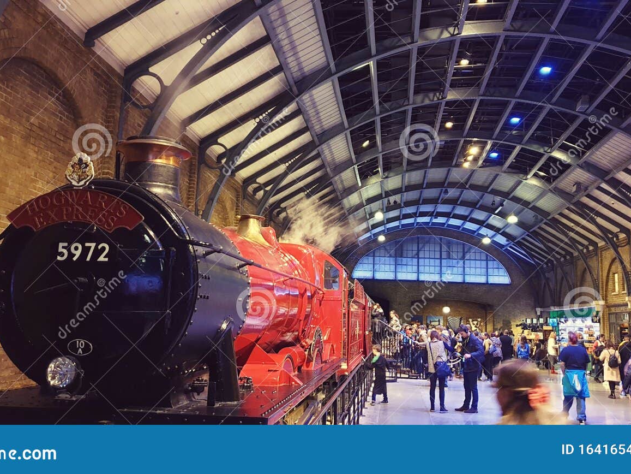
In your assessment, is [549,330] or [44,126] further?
[549,330]

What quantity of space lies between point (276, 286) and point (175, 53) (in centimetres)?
505

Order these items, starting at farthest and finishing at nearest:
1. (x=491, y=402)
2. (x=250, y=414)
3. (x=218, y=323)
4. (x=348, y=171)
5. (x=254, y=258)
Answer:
(x=348, y=171) > (x=491, y=402) > (x=254, y=258) > (x=218, y=323) > (x=250, y=414)

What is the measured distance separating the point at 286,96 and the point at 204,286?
8.90 metres

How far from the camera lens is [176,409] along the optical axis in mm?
3125

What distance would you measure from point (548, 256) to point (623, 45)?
21.7m

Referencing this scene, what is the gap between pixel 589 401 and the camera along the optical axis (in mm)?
12205

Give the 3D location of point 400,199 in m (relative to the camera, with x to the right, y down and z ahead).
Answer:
(4.10, -1.80, 26.29)

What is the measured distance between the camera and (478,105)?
50.8 feet

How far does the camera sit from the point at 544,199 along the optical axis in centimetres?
2328

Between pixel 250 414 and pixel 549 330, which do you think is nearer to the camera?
pixel 250 414

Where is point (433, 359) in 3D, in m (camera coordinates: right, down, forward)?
(2.30, 2.37, 10.56)

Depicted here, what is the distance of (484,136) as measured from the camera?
17.6m

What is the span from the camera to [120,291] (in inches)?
125

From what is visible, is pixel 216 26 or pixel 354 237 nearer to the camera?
pixel 216 26

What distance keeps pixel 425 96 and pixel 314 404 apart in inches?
444

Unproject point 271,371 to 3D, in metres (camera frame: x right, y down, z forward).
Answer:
(-0.37, 1.12, 4.59)

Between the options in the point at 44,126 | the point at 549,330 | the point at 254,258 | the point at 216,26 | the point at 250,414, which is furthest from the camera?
the point at 549,330

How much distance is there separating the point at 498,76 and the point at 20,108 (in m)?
11.9

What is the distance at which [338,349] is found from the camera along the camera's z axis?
7.48m

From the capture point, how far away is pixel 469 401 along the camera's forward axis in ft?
34.1

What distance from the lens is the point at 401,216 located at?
2969 cm

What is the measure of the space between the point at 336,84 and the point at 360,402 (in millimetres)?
6822
